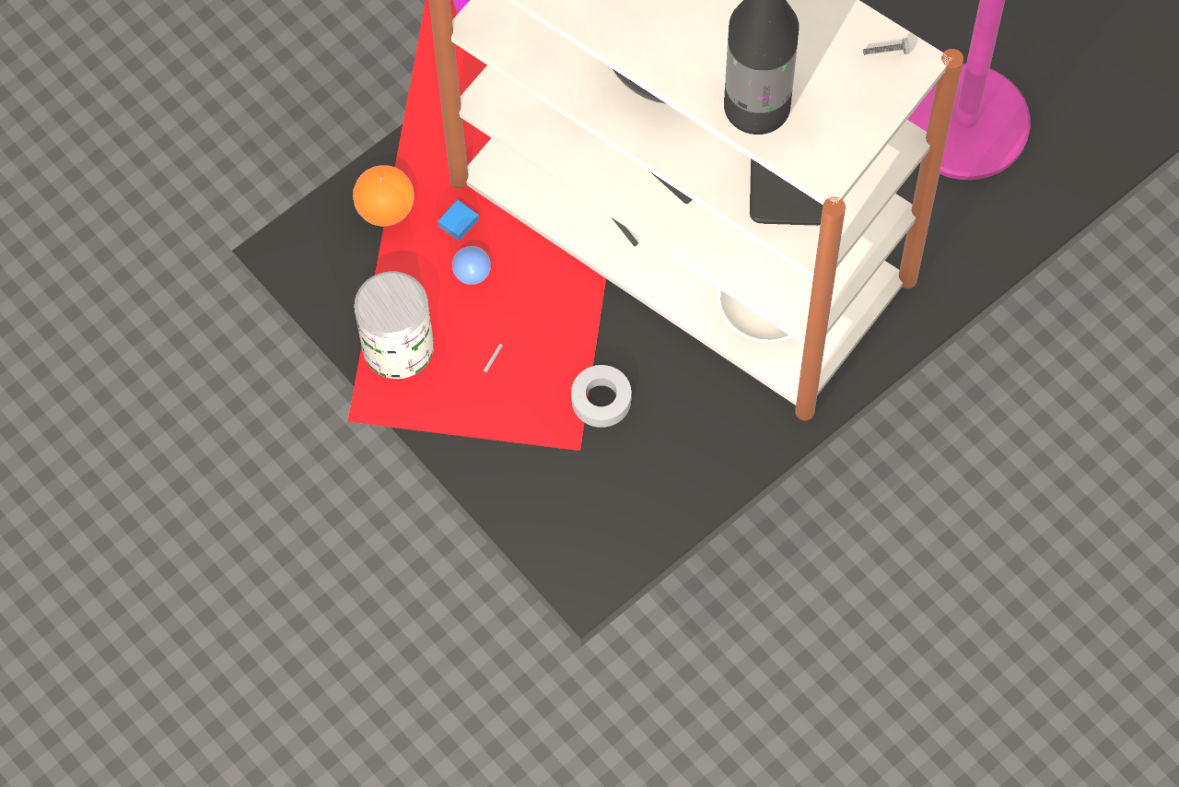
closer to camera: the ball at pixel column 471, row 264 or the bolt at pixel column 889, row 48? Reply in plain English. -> The bolt is closest.
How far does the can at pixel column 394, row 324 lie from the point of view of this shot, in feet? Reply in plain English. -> Close to 9.7 feet.
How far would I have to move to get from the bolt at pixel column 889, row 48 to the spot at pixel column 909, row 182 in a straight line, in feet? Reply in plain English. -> I'd say 1.6 feet.
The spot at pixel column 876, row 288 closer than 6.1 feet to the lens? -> No
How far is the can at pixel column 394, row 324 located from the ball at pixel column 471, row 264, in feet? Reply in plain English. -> They're about 0.5 feet apart.
